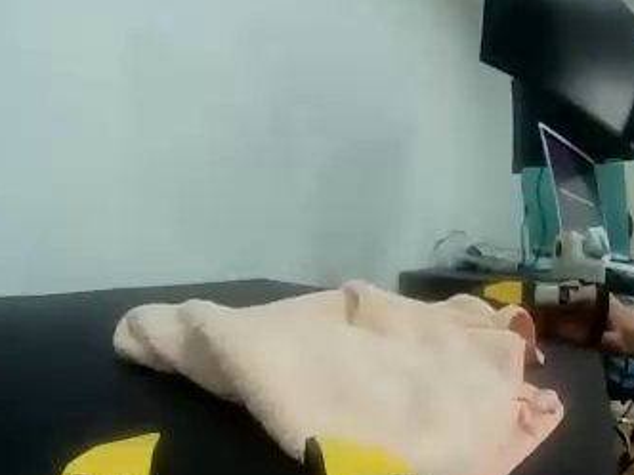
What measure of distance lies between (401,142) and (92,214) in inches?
36.99

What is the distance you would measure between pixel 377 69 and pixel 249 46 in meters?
0.470

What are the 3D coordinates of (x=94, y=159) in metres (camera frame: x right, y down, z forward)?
(-0.353, -0.133, 0.574)

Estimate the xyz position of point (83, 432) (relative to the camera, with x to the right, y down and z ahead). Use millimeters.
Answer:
(-114, 98, 161)

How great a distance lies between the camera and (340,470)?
0.289 ft

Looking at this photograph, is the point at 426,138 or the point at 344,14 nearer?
the point at 344,14

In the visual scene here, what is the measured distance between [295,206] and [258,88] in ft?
0.908

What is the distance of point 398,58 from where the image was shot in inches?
47.54

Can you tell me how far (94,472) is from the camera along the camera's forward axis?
0.243 ft

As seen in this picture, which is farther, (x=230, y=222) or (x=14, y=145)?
(x=230, y=222)

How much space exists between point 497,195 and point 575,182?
1.224m

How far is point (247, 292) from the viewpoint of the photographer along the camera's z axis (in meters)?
0.675

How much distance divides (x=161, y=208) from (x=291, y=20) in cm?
55.7

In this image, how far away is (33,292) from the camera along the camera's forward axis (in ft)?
1.657

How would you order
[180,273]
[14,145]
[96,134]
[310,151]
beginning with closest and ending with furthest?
[14,145]
[96,134]
[180,273]
[310,151]

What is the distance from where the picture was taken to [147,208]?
655 mm

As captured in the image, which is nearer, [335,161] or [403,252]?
[335,161]

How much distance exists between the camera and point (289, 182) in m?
0.898

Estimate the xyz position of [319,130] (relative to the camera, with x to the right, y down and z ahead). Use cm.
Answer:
(1.2, -25.8, 96.0)

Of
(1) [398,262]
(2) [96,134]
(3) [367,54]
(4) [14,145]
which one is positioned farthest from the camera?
(1) [398,262]

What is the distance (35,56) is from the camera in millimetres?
475

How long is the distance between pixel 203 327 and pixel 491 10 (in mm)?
719

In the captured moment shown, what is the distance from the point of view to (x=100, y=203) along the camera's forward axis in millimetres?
587
